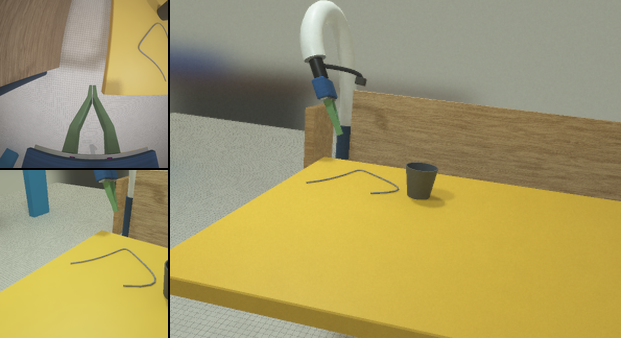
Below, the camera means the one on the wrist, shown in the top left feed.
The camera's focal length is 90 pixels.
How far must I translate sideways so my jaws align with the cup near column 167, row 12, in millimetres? right: 267
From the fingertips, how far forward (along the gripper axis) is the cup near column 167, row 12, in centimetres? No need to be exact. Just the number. 15
